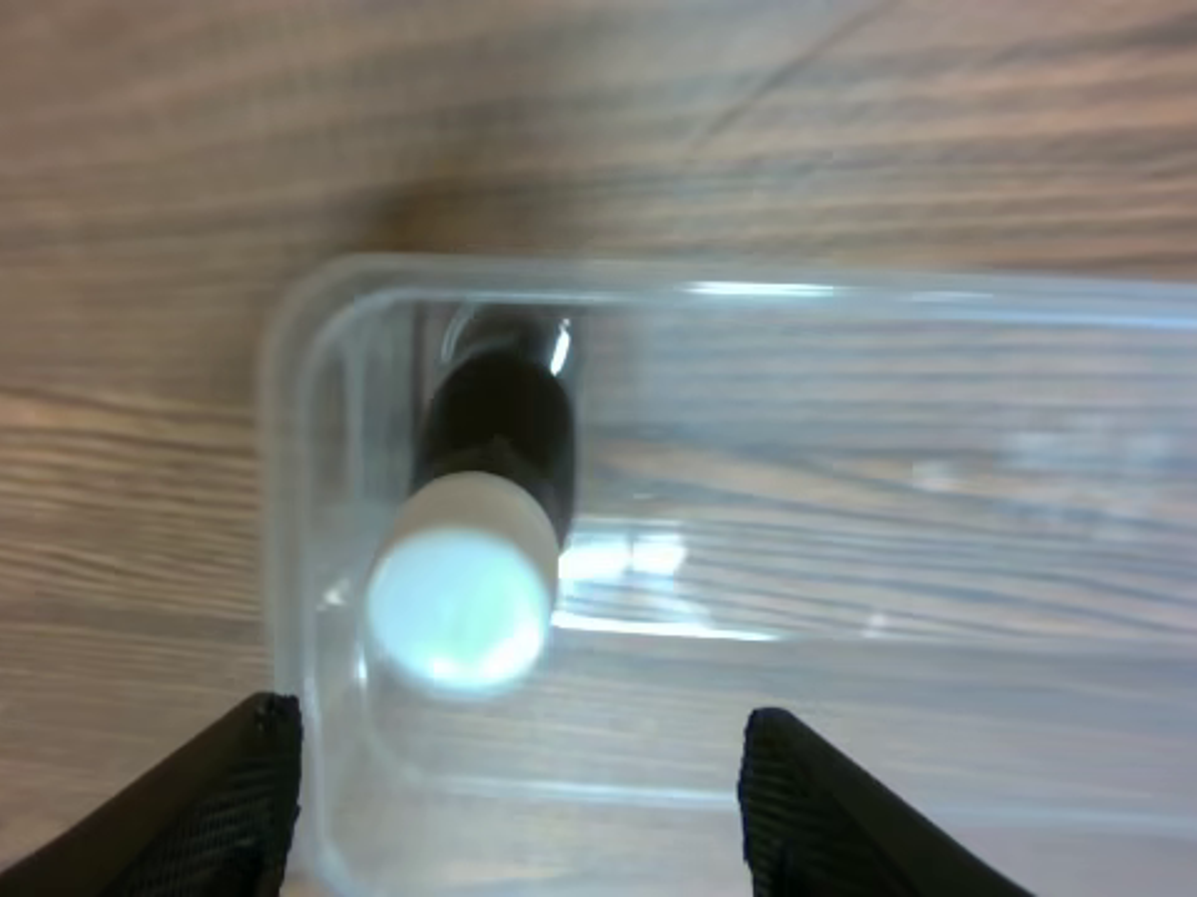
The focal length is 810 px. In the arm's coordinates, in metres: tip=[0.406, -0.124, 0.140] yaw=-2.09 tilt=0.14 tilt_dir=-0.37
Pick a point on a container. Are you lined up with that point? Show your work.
Container: at (943, 531)
Where the gripper would land: (515, 608)
Error right in the picture ≈ 0.126 m
Error up in the picture ≈ -0.035 m (as if seen from straight overhead; perspective puts the point's pixel above the landing spot)
Picture right, in the arm's axes = (cos(yaw), sin(yaw)) = (cos(-2.09), sin(-2.09)) = (-0.496, -0.868)
Picture up, in the arm's axes = (-sin(yaw), cos(yaw)) = (0.868, -0.496)
Move = error right × picture right + error up × picture up = 0.126 × (-0.496, -0.868) + (-0.035) × (0.868, -0.496) = (-0.093, -0.092) m
Goal = tip + move = (0.406, -0.124) + (-0.093, -0.092) = (0.313, -0.216) m
Distance to move = √((-0.093)² + (-0.092)²) = 0.131 m
Lined up (within 0.02 m)? 0.131 ≥ 0.02, so no
